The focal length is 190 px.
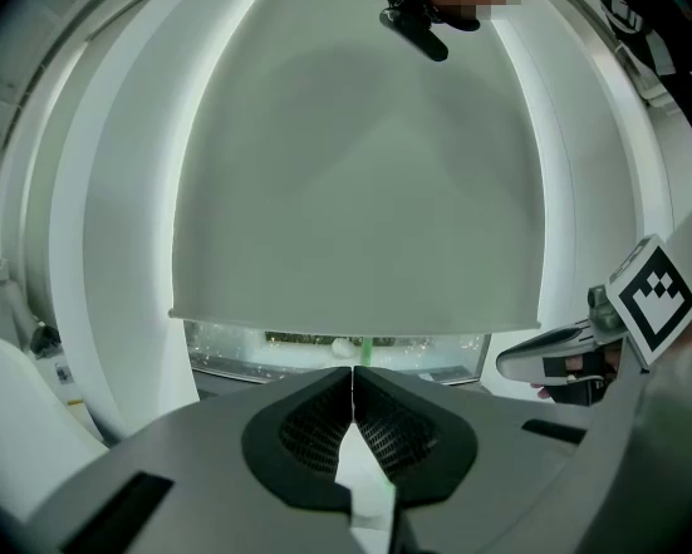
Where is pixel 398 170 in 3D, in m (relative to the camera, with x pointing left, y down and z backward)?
(-0.090, -0.185, -0.294)

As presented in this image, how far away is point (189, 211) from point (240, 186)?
0.401 ft

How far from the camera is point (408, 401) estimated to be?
67 mm

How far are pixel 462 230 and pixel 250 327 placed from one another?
426 mm

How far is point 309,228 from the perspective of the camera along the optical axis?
30.5 cm

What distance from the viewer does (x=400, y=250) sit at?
1.017 feet

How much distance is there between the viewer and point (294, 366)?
57.8 centimetres

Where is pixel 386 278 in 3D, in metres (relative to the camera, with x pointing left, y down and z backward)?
(-0.068, 0.002, -0.316)

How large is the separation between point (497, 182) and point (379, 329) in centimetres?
37.6

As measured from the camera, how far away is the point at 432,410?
0.193 ft

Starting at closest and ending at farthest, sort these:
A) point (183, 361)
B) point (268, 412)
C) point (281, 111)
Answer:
1. point (268, 412)
2. point (281, 111)
3. point (183, 361)

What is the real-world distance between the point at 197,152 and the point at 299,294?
36.1 centimetres

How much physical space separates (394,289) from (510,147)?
41.4cm

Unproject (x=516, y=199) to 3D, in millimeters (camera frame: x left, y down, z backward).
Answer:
(-355, -163, -296)

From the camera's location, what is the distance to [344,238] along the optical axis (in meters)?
0.307

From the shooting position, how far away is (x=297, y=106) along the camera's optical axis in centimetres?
28.2

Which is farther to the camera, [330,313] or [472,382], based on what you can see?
[472,382]

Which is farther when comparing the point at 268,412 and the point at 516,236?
the point at 516,236

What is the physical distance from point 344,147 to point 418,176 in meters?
0.138

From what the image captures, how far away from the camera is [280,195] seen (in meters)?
0.299

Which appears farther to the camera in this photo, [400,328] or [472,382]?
[472,382]

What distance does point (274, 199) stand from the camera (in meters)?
0.300

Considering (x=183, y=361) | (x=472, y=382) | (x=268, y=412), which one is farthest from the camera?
(x=472, y=382)
